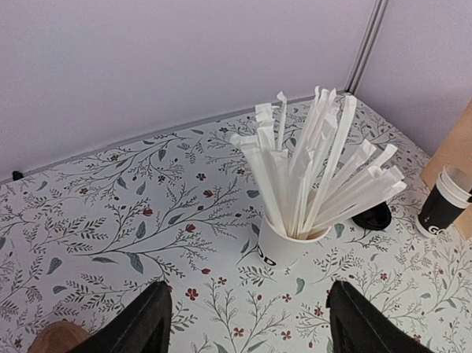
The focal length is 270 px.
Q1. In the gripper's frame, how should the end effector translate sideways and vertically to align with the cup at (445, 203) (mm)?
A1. right by 343, down by 145

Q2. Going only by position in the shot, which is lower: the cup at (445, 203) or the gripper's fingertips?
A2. the gripper's fingertips

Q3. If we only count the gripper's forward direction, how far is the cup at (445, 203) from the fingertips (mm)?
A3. 252

